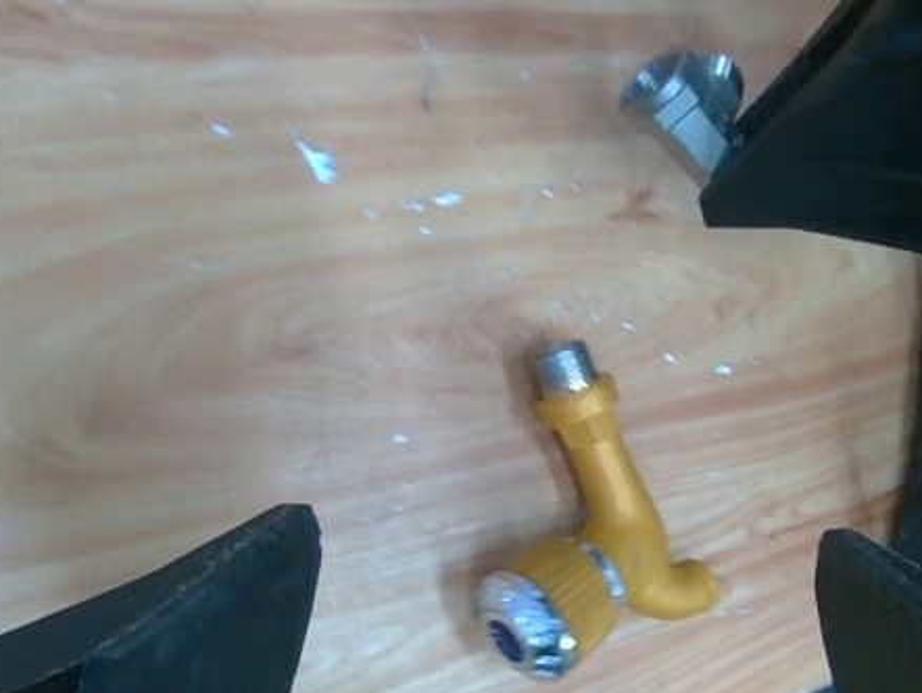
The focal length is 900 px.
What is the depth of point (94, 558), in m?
0.237
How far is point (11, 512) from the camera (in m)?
0.227
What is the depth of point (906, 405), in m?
0.403
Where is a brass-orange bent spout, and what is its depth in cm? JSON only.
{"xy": [555, 595], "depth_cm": 26.7}
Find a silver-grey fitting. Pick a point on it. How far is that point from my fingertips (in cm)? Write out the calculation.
Where the fingertips would meet: at (564, 539), depth ≈ 14.9 cm
Silver-grey fitting: at (685, 92), depth ≈ 25.0 cm
Ahead = object depth − fingertip depth = 25.0 − 14.9 = 10.1 cm
Right of the fingertips ≈ 3.3 cm
Down from the fingertips ≈ -11.1 cm
Total distance = √(ahead² + right² + down²) = √(10.1² + 3.3² + (-11.1)²) = 15.4 cm
